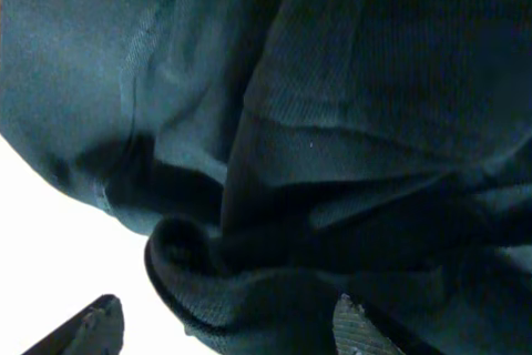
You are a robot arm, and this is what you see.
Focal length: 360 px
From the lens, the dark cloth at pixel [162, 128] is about 16.0 centimeters away.
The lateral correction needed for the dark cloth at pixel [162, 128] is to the left.
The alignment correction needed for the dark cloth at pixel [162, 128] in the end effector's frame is 2.9 centimeters left and 2.4 centimeters up.
